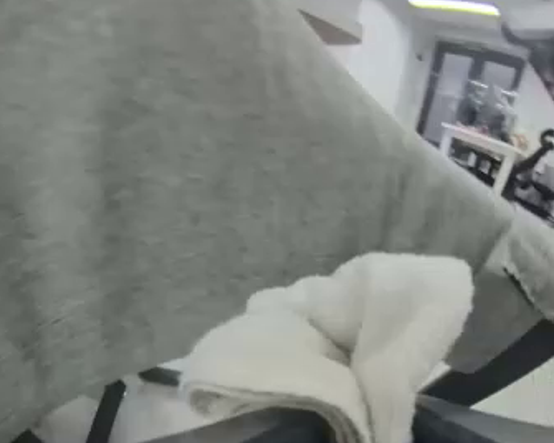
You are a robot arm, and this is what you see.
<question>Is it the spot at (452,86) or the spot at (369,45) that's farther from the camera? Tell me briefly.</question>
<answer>The spot at (452,86), I'd say.</answer>
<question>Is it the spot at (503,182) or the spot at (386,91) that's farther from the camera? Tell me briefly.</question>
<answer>The spot at (386,91), I'd say.</answer>
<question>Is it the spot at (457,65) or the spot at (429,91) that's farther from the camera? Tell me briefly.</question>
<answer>The spot at (429,91), I'd say.</answer>
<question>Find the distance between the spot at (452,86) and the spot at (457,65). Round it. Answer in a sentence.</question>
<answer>I'd say 48 cm.</answer>
